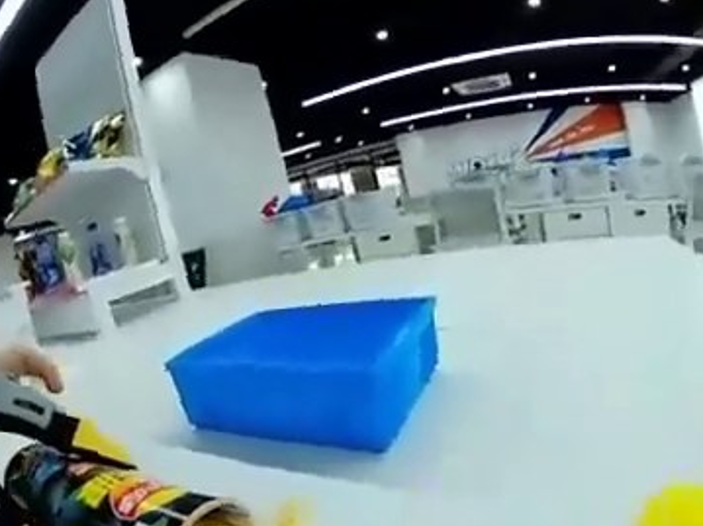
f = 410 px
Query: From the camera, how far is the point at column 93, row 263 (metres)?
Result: 1.375 metres
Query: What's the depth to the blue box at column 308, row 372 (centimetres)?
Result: 29.0 centimetres
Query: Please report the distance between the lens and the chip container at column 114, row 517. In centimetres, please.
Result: 14.9 centimetres
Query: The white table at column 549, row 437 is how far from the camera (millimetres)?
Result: 259 millimetres
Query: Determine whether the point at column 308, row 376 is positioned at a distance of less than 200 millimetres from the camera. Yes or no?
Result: No
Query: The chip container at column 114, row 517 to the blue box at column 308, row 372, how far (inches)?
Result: 6.7 inches
